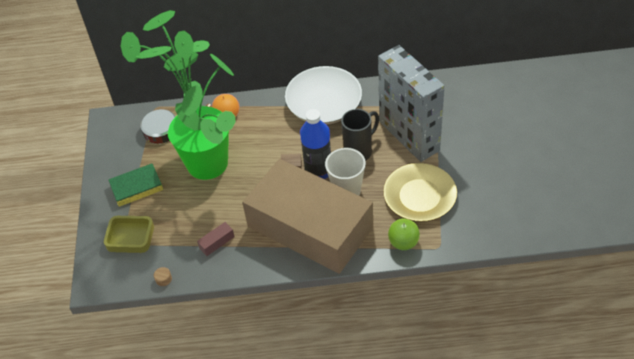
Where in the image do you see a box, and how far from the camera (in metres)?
(309, 215), 1.765 metres

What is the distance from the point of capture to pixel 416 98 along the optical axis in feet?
5.943

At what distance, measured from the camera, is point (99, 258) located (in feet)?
6.047

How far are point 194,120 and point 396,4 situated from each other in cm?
72.5

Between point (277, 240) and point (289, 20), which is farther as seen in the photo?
point (289, 20)

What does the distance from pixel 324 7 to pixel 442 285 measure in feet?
2.946

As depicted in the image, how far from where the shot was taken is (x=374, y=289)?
2.576m

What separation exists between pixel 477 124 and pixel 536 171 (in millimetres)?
185

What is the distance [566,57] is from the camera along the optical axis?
2123 millimetres

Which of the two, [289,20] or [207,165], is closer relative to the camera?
[207,165]

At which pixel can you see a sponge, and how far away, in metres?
(135,185), 1.929 metres

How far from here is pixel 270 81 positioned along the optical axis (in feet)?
7.977

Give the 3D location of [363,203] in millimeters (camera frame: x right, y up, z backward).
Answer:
(96, -48, -1775)

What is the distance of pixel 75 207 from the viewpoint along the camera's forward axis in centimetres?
284.4

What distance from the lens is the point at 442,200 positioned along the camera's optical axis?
1.867 meters

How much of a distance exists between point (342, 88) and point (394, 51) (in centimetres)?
25.0

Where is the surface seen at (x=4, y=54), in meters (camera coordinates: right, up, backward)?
(-1.201, 0.479, -3.331)

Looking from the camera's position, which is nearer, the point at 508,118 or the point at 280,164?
the point at 280,164

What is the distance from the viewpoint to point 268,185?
1820 millimetres
